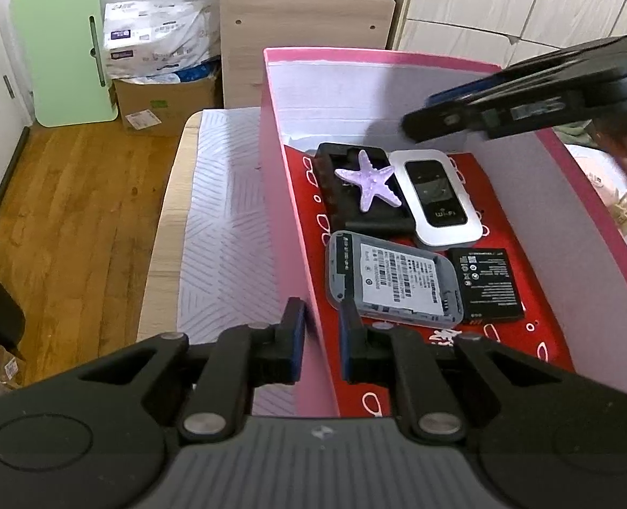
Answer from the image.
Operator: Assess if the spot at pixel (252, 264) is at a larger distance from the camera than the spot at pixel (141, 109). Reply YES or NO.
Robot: NO
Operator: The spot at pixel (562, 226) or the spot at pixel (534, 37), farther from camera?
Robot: the spot at pixel (534, 37)
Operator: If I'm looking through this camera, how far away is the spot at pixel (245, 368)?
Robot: approx. 82 mm
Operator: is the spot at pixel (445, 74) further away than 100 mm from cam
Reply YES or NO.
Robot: YES
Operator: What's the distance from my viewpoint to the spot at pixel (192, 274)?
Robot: approx. 271 mm
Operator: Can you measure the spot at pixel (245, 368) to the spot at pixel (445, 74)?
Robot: approx. 293 mm
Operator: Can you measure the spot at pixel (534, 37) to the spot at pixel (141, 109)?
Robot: approx. 1245 mm
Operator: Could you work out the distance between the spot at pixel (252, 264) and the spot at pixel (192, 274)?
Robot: approx. 42 mm
